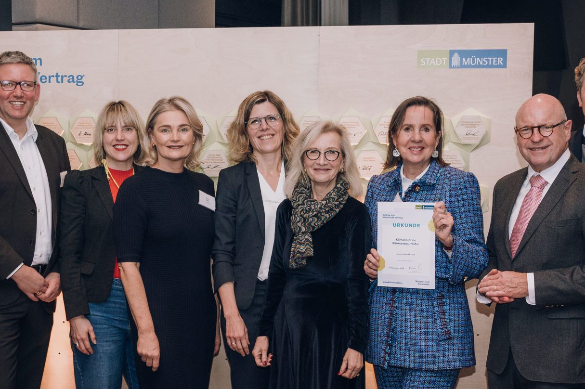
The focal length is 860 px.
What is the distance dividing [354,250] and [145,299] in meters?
0.80

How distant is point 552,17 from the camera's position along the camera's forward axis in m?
7.29

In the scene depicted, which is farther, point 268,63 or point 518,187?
point 268,63

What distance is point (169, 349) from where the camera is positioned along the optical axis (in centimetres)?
313

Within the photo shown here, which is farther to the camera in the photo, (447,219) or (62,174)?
(62,174)

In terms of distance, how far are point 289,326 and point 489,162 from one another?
1102 millimetres

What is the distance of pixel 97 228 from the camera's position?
327cm

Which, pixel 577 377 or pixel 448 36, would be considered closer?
pixel 577 377

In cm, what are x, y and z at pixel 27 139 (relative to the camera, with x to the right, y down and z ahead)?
(-103, -22, 334)

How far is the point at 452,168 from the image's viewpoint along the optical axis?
9.87 ft

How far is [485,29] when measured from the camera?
3524 mm

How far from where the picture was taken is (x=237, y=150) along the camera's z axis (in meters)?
3.30

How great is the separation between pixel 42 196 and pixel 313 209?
1104 millimetres

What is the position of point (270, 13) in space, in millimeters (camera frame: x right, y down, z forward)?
(-204, -1613, 7939)

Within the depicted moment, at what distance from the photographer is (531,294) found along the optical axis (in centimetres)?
275

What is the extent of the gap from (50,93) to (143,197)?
0.90 metres

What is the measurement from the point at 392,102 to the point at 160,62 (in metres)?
0.98

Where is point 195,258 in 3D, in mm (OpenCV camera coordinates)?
(-361, 237, 3176)

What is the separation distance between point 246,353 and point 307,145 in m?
0.78

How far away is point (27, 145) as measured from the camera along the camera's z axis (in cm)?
334

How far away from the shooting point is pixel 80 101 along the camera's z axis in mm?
3712
